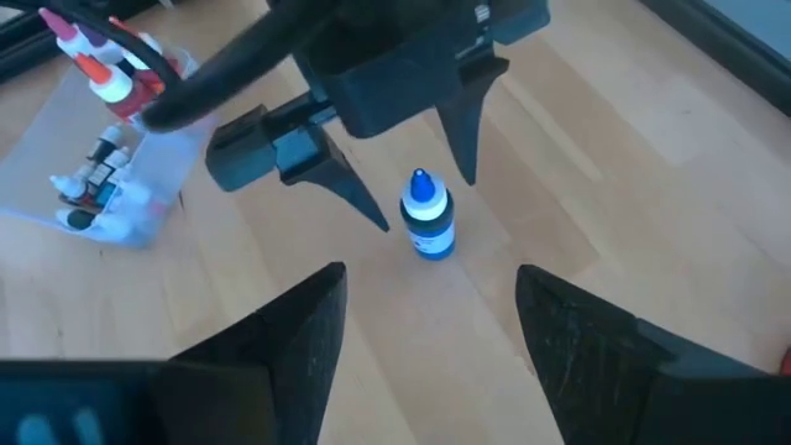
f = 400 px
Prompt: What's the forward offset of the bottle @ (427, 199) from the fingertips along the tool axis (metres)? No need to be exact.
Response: approximately 0.13 metres

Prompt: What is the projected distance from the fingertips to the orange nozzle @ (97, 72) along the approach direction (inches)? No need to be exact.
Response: approximately 9 inches

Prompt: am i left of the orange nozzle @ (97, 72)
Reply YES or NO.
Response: NO

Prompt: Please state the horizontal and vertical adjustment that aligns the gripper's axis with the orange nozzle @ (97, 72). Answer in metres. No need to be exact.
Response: 0.24 metres to the left, 0.06 metres up

